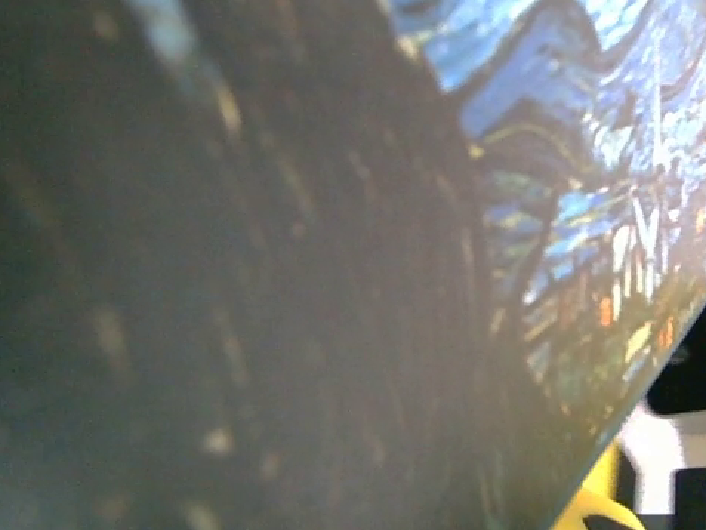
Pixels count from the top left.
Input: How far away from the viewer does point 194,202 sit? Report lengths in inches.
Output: Approximately 1.4 in.
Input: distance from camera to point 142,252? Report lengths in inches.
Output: Its depth is about 1.3 in.
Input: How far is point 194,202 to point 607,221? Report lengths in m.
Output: roughly 0.047 m
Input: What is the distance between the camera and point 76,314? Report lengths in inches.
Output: 1.3 in from the camera.
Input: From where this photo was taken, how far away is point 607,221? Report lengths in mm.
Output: That's 63 mm.
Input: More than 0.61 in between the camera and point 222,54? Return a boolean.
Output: True
